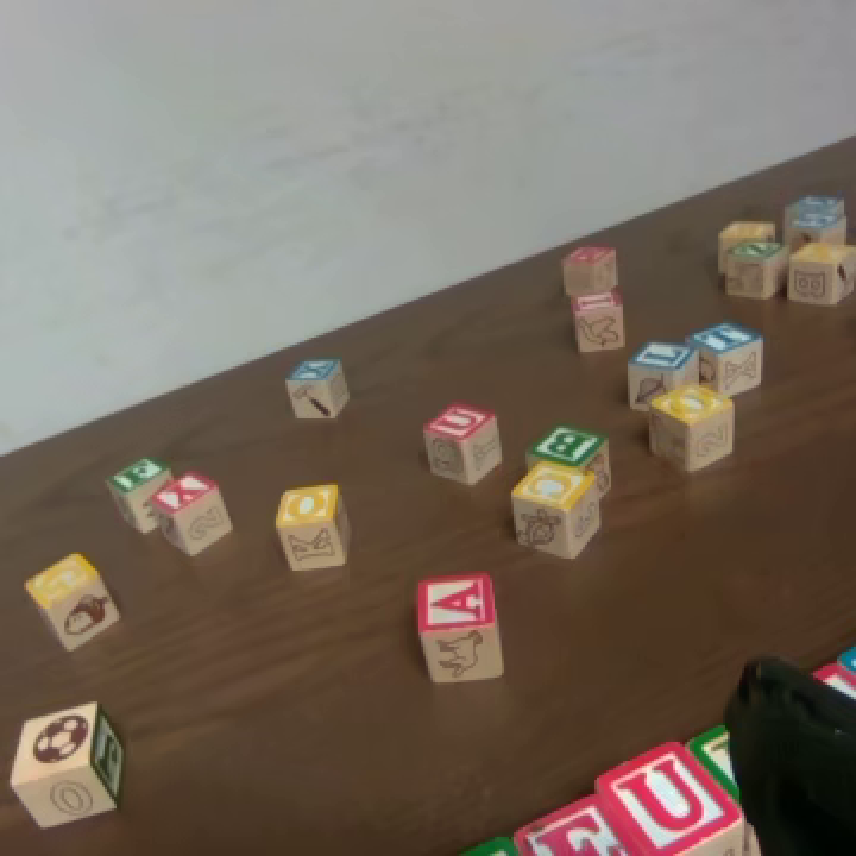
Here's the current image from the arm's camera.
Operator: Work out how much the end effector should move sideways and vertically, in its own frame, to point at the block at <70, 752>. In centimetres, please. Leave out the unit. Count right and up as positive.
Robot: (-10.3, -16.0)
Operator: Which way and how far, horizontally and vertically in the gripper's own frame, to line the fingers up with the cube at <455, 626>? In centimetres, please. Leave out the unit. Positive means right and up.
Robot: (4.1, -12.6)
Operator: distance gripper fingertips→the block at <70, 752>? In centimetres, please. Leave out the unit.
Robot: 23.2
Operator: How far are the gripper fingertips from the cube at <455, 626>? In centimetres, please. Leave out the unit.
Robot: 21.0
